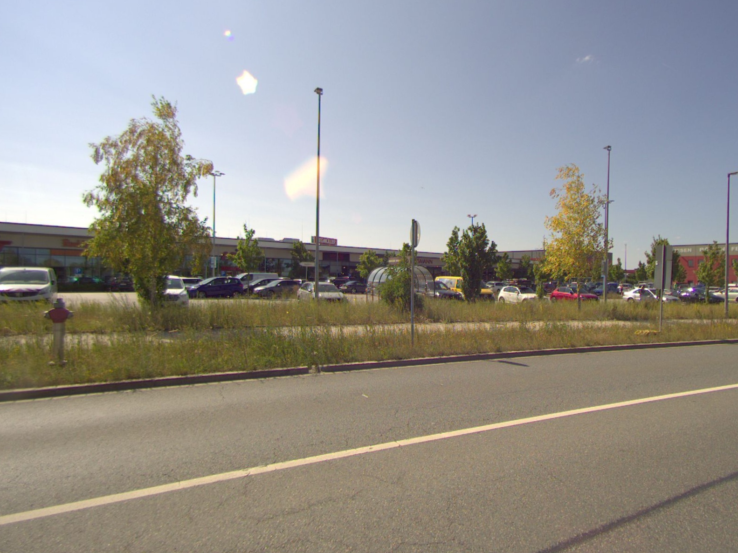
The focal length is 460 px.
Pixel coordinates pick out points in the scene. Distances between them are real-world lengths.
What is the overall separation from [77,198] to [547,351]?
506 inches

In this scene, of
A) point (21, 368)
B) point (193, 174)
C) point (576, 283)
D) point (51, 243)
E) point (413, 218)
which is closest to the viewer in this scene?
point (21, 368)

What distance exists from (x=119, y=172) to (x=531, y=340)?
12013mm

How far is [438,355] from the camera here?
8.88 m

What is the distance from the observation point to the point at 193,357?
7.38 meters

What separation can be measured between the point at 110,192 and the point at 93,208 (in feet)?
1.95

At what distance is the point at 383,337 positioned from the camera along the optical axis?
1052cm

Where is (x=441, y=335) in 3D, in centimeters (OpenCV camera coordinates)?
(171, 133, 1063)

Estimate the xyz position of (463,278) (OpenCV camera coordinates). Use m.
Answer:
(5.40, 0.14, 25.73)

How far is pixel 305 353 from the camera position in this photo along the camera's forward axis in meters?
8.79

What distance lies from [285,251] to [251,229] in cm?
3505

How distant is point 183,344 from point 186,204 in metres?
8.22

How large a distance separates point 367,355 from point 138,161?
30.6ft

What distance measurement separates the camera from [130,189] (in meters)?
12.9

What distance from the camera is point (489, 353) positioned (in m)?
9.54

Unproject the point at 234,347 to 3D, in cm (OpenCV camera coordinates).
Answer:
(-227, 116, 799)

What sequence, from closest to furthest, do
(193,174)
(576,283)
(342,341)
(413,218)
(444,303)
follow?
1. (342,341)
2. (413,218)
3. (193,174)
4. (444,303)
5. (576,283)

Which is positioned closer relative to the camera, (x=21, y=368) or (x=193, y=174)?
(x=21, y=368)

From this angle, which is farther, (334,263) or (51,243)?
(334,263)

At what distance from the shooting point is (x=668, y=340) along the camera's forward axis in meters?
12.1

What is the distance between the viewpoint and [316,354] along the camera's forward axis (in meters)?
8.22

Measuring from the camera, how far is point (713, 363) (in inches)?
335

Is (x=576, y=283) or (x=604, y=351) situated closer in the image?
(x=604, y=351)
